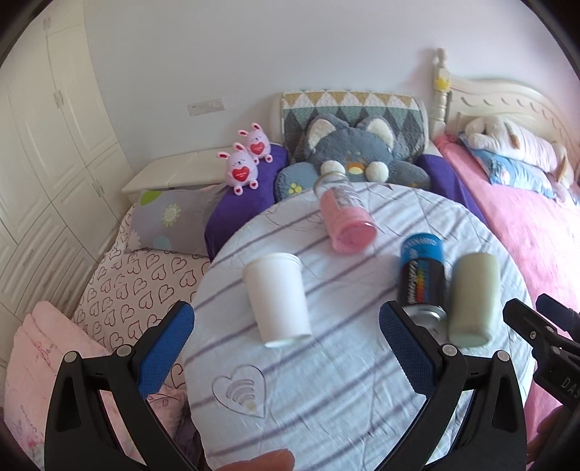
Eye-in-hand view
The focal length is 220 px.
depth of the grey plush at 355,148 Around 31.9 inches
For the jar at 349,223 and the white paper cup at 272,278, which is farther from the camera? The jar
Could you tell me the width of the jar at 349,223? Around 2.5 inches
